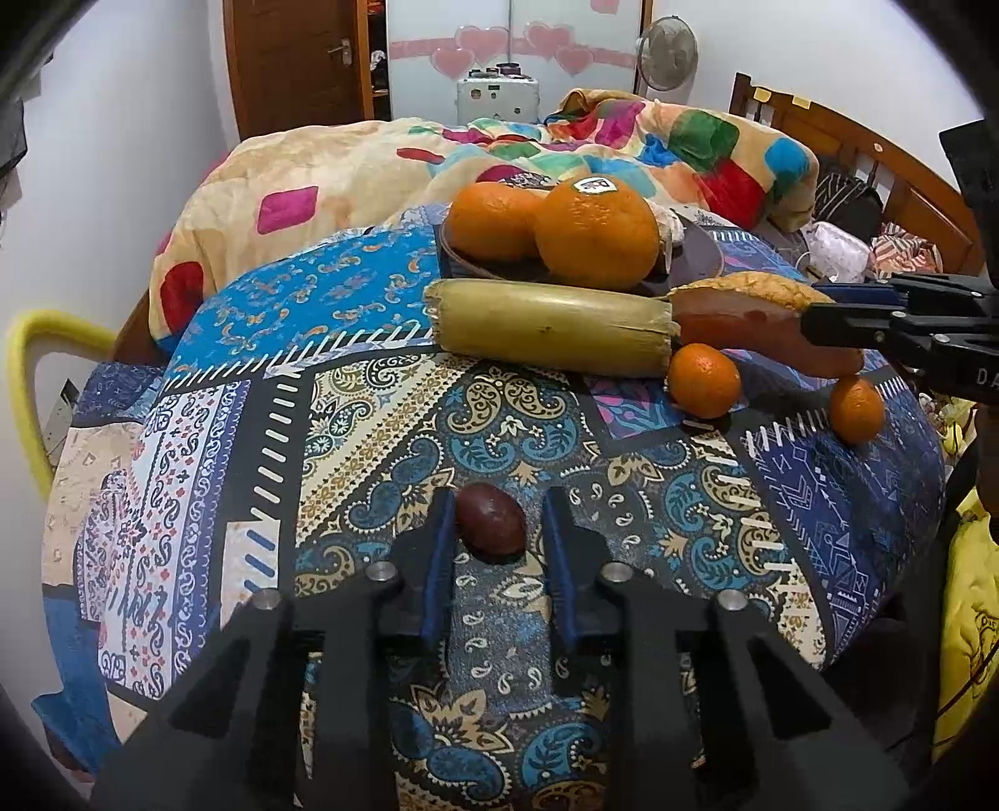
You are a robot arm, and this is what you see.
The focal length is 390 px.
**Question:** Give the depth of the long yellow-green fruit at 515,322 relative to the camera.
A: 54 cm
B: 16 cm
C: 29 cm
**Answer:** B

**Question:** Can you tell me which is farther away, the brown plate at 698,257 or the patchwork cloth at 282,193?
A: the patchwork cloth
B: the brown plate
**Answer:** A

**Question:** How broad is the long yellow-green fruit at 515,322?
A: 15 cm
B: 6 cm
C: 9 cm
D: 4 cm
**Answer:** D

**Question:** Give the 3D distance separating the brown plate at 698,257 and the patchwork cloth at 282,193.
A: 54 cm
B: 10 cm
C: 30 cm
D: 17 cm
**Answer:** A

